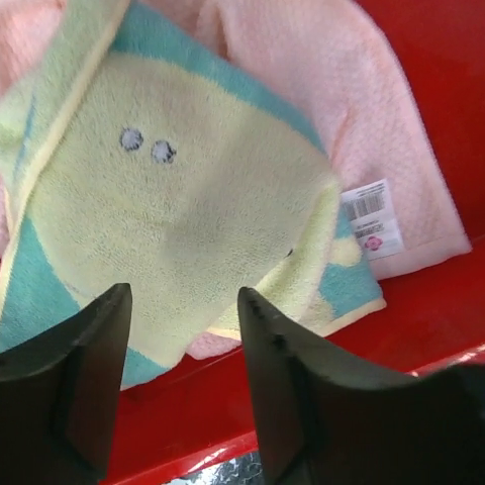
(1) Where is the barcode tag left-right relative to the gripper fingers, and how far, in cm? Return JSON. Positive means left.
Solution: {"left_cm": -9.9}
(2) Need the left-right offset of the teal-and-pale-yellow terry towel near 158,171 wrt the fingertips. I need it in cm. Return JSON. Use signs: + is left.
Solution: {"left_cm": 1.2}
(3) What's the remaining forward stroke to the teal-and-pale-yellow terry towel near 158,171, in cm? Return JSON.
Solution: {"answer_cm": 5.4}
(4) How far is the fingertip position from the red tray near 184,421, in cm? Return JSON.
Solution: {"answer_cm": 13.4}
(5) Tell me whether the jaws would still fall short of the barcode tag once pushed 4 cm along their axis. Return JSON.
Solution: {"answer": true}
